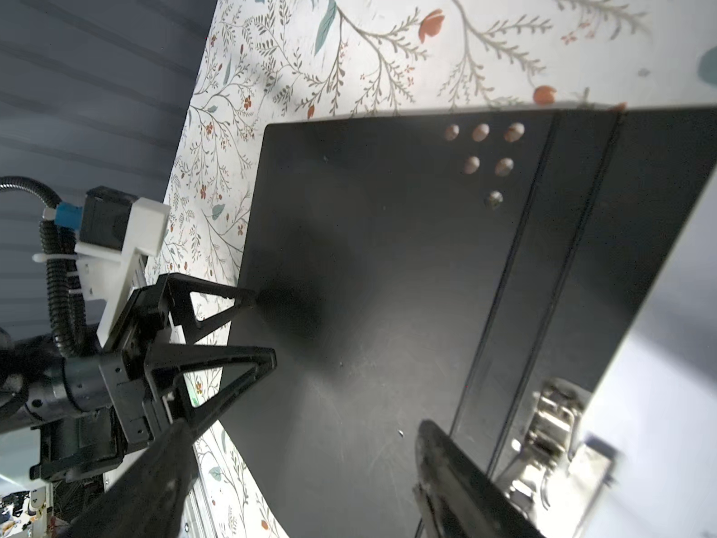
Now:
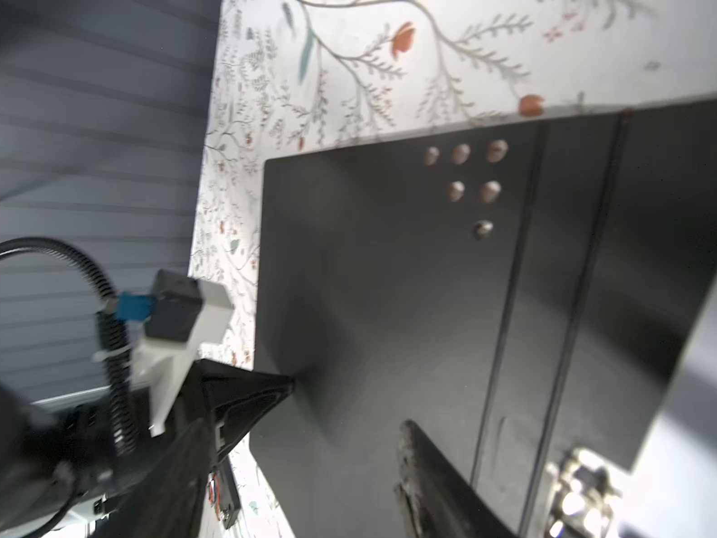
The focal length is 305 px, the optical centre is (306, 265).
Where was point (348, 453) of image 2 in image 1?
[334, 406]
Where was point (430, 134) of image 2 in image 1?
[450, 113]
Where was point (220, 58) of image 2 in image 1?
[219, 16]
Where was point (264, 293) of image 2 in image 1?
[250, 257]
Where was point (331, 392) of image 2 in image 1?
[321, 350]
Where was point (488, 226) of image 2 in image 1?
[497, 196]
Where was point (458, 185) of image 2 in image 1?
[475, 160]
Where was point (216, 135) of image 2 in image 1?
[206, 96]
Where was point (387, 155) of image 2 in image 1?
[406, 129]
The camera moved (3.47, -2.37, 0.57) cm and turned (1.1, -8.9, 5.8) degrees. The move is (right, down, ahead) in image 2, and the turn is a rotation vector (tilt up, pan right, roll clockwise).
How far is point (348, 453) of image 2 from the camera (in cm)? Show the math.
Match in image 1: (334, 406)
Lens distortion: small, but non-square pixels can throw off triangulation
Estimated depth ≈ 20.5 cm
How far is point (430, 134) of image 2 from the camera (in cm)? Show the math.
Match in image 1: (450, 113)
Lens distortion: small, but non-square pixels can throw off triangulation
Estimated depth ≈ 15.0 cm
